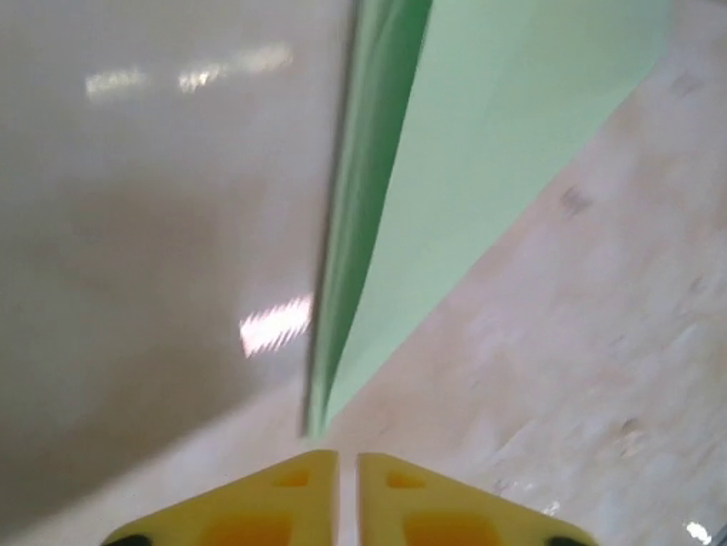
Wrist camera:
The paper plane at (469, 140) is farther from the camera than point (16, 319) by 4.0 centimetres.
